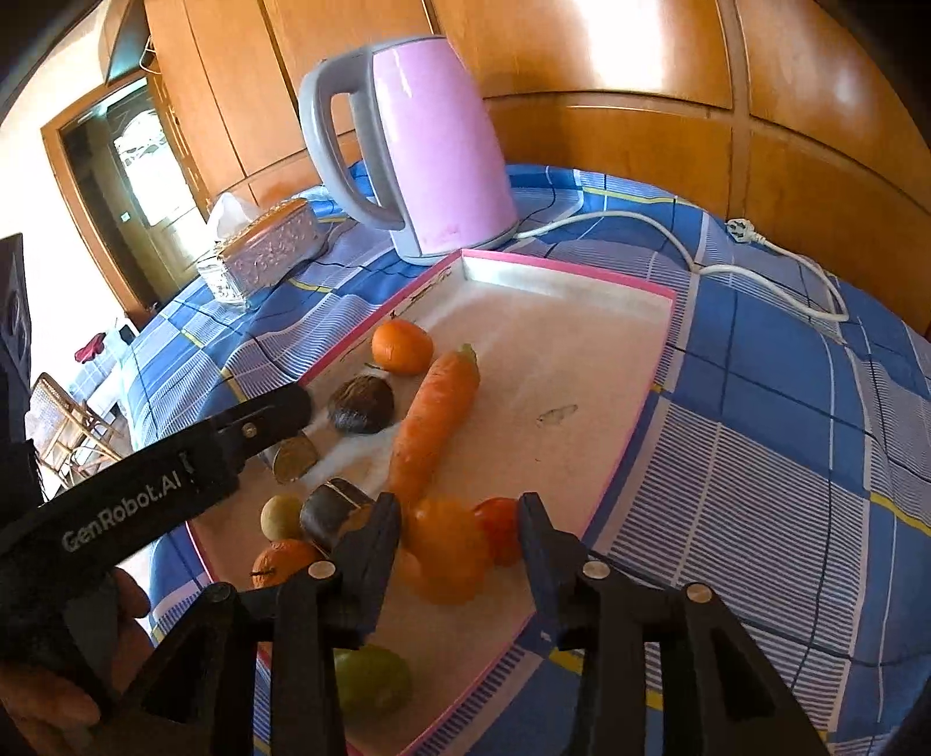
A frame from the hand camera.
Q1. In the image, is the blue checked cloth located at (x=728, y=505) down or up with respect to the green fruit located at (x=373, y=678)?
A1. Up

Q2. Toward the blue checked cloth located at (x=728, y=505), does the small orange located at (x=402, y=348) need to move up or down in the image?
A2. Down

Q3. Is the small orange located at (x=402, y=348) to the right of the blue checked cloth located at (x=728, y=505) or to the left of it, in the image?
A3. Left

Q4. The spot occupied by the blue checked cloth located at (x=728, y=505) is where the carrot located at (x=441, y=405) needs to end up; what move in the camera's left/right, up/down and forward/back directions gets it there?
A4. Right 14.4 cm; down 5.0 cm; back 4.4 cm

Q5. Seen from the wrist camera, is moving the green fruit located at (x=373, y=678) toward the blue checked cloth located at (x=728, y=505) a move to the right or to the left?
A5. Right

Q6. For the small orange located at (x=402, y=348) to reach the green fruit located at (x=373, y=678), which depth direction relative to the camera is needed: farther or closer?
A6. Closer

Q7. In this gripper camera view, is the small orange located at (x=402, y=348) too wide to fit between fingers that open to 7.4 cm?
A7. No

